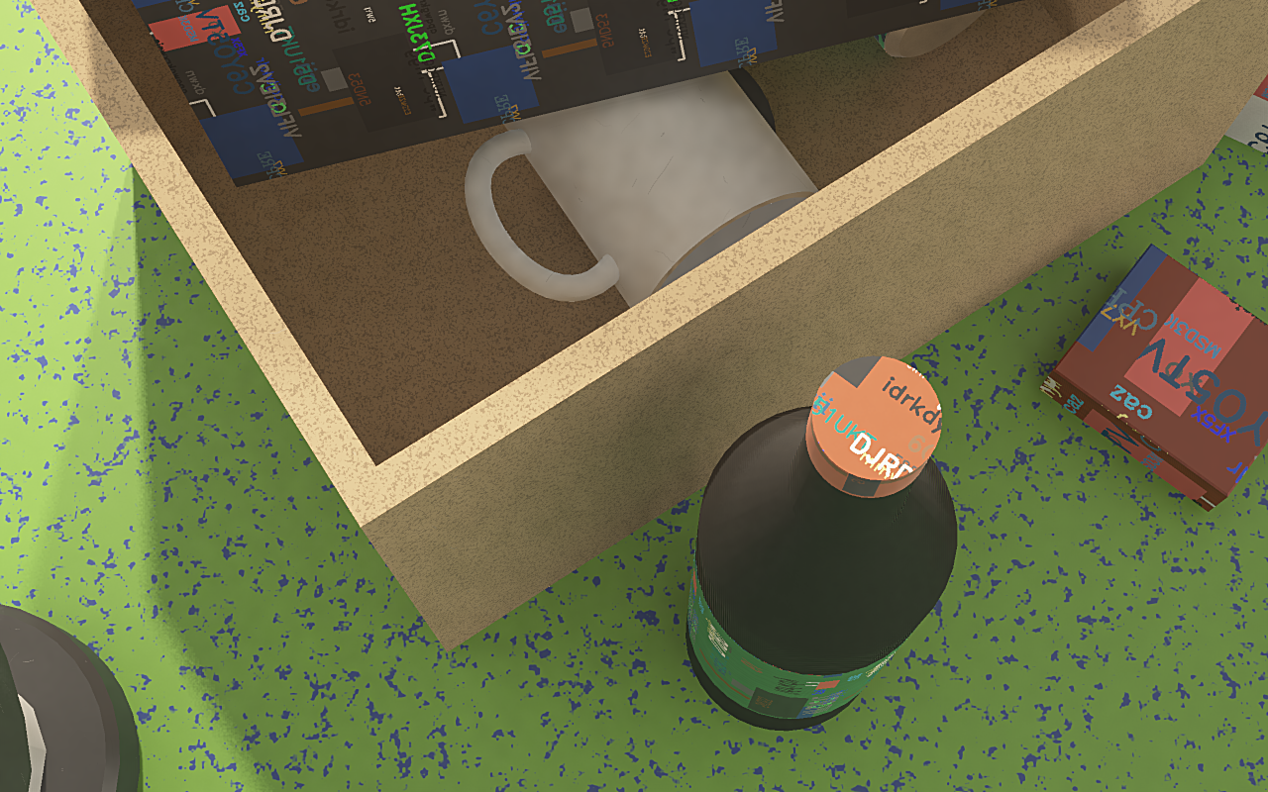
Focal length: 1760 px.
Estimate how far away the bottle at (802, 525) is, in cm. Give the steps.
Actual size ≈ 7.4 cm
Edge pixels: (722, 456), (917, 624)
Size in pixels = √((917 − 722)² + (624 − 456)²) = 257 px
Distance = focal length × actual size / size in pixels = 1760 × 7.4 / 257 = 50.7 cm
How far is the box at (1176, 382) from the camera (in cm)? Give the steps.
Actual size ≈ 7.4 cm
Edge pixels: (1126, 451), (1236, 302)
Size in pixels = √((1236 − 1126)² + (451 − 302)²) = 185 px
Distance = focal length × actual size / size in pixels = 1760 × 7.4 / 185 = 70.4 cm
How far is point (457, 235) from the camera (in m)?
0.743
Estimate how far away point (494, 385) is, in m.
0.723
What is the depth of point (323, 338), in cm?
73.0
